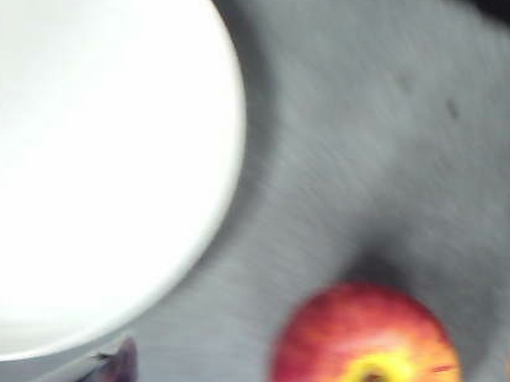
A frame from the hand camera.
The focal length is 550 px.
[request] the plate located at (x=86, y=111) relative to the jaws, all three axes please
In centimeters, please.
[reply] Go 10.8 cm left, 3.8 cm up and 14.3 cm forward.
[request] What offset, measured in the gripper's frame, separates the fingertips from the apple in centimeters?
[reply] Travel 1.4 cm right, 3.4 cm down and 4.0 cm forward.
